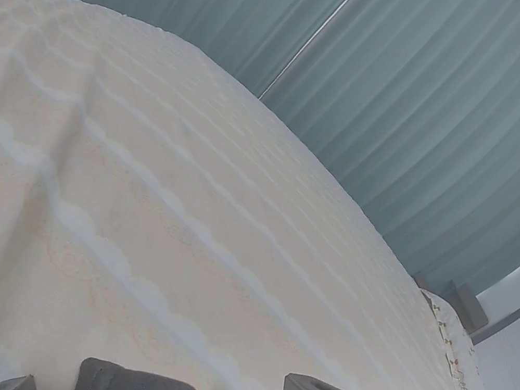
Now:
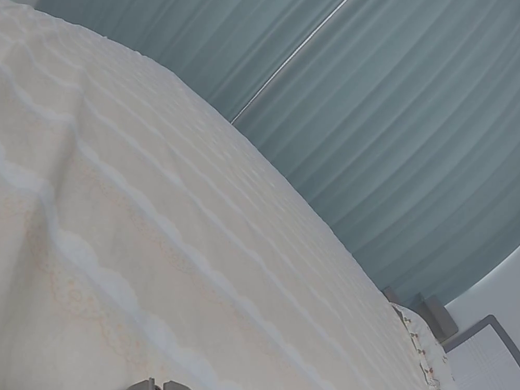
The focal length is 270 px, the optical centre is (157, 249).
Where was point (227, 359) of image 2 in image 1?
[220, 327]
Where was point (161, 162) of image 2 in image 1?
[171, 137]
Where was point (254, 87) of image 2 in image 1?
[283, 60]
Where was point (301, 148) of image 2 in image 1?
[332, 124]
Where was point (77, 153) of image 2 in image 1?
[84, 131]
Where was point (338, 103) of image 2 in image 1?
[370, 78]
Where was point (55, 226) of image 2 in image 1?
[57, 198]
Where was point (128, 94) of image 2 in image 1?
[144, 71]
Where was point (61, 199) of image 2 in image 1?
[64, 173]
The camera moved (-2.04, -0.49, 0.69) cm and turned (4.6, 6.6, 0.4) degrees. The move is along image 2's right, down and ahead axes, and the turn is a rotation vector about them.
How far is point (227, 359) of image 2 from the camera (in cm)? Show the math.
Match in image 1: (220, 327)
Lens distortion: too large to triangulate
Depth by eye ≈ 14.5 cm
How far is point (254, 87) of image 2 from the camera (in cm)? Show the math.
Match in image 1: (283, 60)
Lens distortion: too large to triangulate
Depth by eye ≈ 121.8 cm
